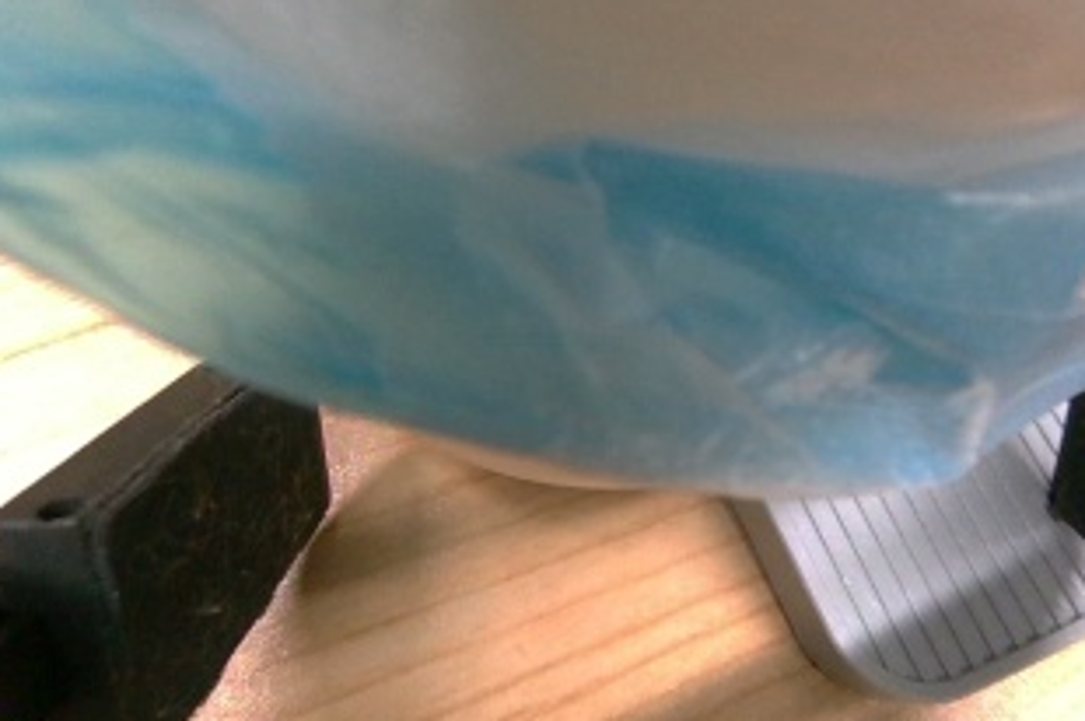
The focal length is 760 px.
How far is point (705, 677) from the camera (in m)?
0.093
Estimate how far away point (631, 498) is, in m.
0.103
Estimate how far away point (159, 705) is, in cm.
6.0
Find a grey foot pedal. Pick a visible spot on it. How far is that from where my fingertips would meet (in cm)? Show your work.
Where the fingertips would meet: at (674, 372), depth ≈ 11.4 cm
Grey foot pedal: at (939, 586), depth ≈ 8.5 cm
Forward = object depth - fingertip depth = 8.5 - 11.4 = -2.9 cm
Right of the fingertips ≈ 2.8 cm
Down from the fingertips ≈ 2.2 cm
Straight-line distance = √(forward² + right² + down²) = √((-2.9)² + 2.8² + 2.2²) = 4.6 cm
